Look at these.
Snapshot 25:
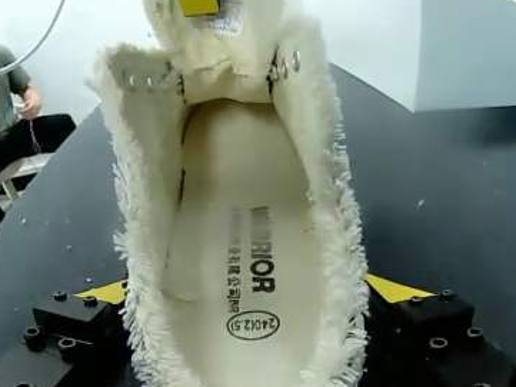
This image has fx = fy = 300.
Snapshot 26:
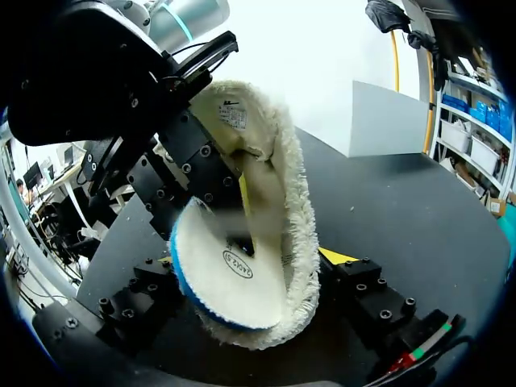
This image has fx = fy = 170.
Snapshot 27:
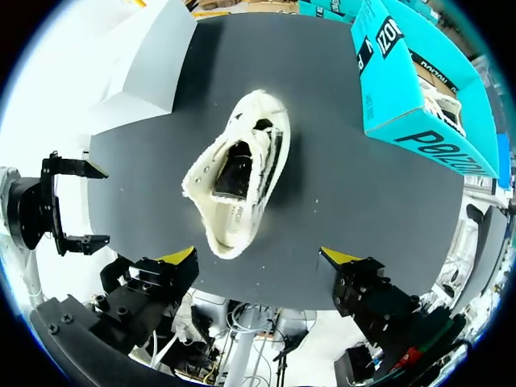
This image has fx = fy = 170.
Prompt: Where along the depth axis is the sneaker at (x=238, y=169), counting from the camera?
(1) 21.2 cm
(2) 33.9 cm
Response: 1

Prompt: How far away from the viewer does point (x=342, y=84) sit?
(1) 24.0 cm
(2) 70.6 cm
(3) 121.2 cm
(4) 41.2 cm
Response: 1

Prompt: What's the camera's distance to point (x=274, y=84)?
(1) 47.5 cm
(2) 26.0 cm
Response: 2

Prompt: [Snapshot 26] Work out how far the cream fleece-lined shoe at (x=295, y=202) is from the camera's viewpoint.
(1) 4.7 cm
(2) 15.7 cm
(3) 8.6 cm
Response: 3

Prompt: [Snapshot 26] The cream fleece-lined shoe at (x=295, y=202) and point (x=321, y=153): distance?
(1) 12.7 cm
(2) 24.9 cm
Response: 2

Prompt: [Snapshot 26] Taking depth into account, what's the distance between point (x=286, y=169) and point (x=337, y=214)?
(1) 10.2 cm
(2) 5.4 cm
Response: 1

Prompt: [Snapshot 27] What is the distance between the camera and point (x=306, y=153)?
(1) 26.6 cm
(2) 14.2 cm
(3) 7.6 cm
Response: 1

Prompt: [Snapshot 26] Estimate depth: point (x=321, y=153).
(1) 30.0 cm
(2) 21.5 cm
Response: 1

